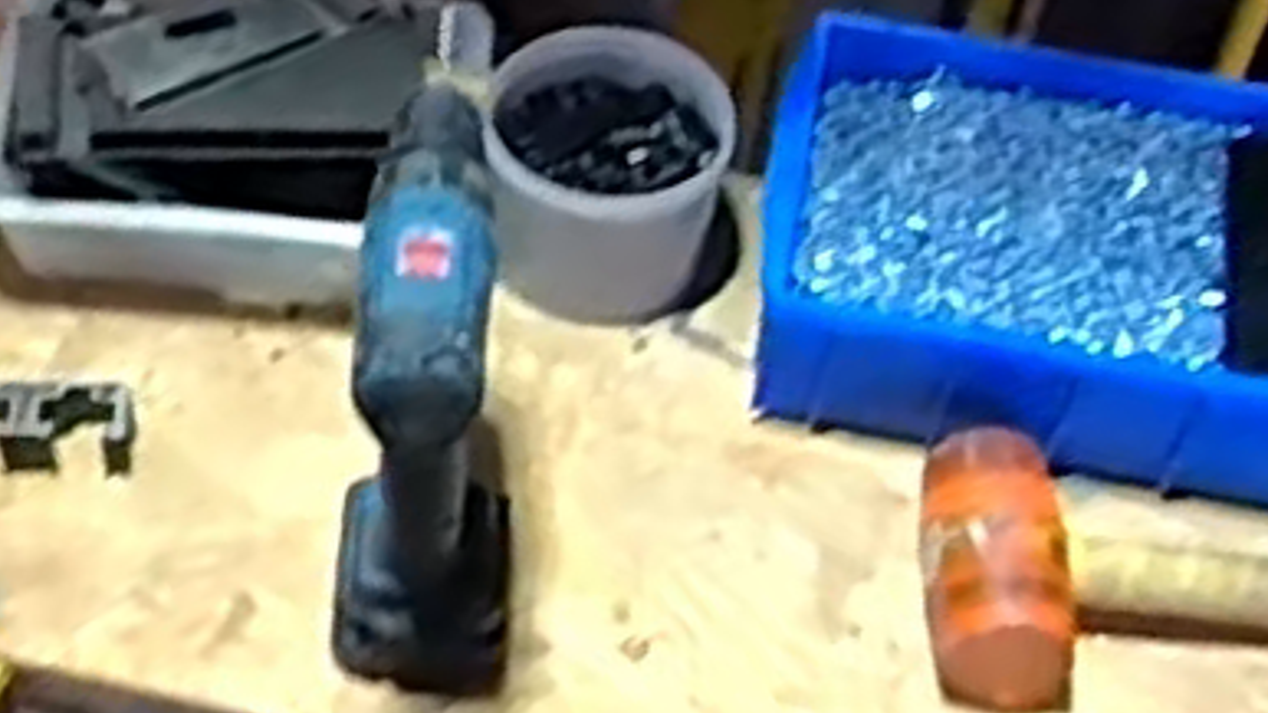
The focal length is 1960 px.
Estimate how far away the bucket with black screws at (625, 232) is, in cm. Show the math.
Edge pixels: (610, 24), (610, 324)
Physical span ~ 14.4 cm
Apparent span = 324 - 24 = 300 px
Depth = focal length * physical span / apparent span = 1960 * 14.4 / 300 = 94.1 cm
